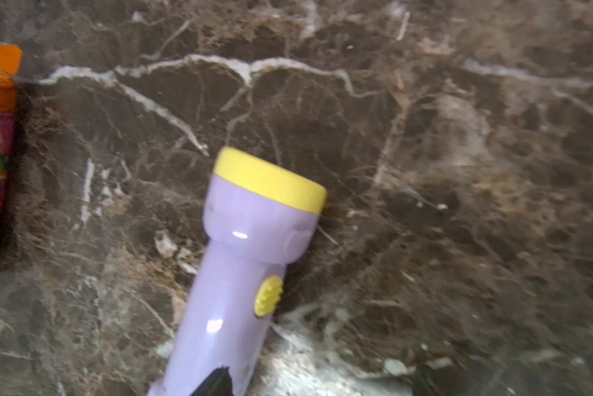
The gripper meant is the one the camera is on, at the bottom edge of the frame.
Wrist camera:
Q1. Estimate how much forward motion is left before the fingertips draw level with the lilac flashlight at (238, 281).
A1. ~0.8 in

Q2. Which way is the lilac flashlight at (238, 281) from the gripper, left or right?
A2. left

Q3. Which vertical way does the arm shift, in its camera's picture, to aim straight at the lilac flashlight at (238, 281)?
A3. up

